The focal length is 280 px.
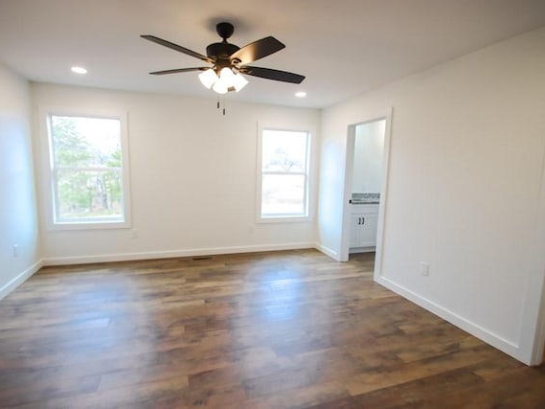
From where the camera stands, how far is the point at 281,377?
1929 mm

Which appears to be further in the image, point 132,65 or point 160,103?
point 160,103

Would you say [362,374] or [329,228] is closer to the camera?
[362,374]

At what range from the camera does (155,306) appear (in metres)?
2.85

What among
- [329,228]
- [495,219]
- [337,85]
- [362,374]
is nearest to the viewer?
[362,374]

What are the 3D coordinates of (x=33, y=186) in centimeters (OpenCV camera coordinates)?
(-310, -24, 363)

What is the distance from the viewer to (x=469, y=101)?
2507mm

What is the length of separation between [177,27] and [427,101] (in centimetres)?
244

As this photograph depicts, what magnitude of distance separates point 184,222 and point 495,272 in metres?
3.85

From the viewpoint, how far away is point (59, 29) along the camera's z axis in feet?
7.13

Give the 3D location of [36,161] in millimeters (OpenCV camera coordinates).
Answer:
(-3088, -565, 3680)

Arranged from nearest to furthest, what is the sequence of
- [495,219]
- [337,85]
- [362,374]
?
1. [362,374]
2. [495,219]
3. [337,85]

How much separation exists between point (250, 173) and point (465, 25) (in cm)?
326

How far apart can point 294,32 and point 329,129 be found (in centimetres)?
267

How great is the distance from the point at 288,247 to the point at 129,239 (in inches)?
102

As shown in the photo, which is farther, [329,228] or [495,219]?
[329,228]

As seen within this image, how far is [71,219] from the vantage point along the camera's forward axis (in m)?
3.99

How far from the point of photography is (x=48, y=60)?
2.83m

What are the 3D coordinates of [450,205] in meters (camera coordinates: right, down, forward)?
(1.70, 0.01, 2.71)

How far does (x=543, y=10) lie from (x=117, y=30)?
295 centimetres

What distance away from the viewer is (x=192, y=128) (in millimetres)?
4294

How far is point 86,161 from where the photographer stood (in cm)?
394

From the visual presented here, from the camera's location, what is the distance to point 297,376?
76.4 inches
